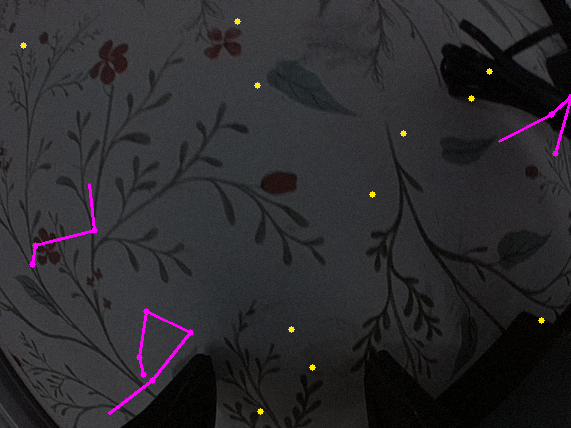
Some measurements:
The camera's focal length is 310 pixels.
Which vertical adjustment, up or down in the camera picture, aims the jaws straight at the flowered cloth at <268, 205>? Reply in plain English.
Up from the camera's view.
